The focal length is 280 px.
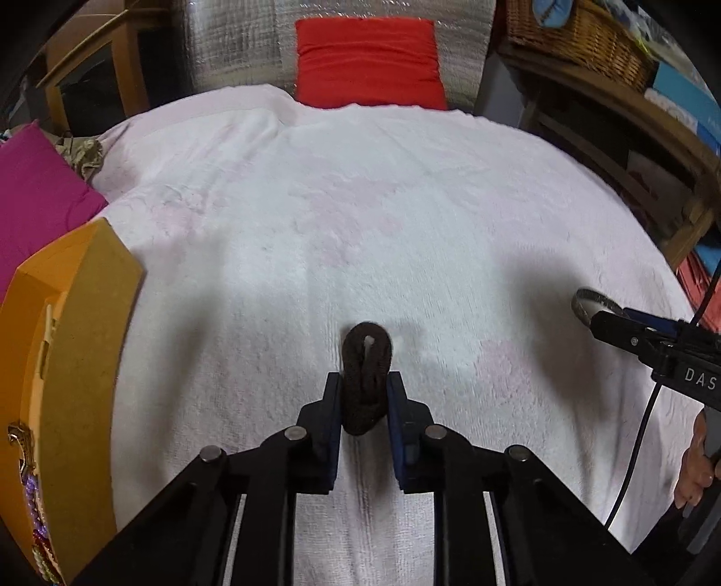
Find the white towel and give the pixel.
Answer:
(405, 225)

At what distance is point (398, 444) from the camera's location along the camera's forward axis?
0.260 ft

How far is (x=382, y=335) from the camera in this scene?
134 millimetres

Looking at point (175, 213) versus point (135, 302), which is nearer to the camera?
point (135, 302)

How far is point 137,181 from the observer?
339 millimetres

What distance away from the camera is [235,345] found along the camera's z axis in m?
0.152

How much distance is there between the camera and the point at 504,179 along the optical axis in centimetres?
27.9

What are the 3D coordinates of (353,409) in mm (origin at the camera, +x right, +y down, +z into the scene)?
(-3, 44, 116)

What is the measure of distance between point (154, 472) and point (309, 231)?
196mm

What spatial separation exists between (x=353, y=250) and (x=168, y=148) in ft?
1.436

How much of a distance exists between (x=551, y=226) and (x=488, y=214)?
0.279 feet

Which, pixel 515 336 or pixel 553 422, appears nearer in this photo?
pixel 553 422

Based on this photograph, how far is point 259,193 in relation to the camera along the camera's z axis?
238 mm

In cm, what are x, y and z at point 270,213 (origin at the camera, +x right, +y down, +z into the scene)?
(-7.6, -8.1, 21.8)

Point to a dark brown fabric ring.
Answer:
(366, 378)

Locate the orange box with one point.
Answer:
[67, 360]

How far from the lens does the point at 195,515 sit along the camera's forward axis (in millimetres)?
42

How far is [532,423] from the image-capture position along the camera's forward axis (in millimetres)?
125

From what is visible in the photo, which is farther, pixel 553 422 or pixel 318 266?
pixel 318 266

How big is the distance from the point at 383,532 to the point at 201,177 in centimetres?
38.2
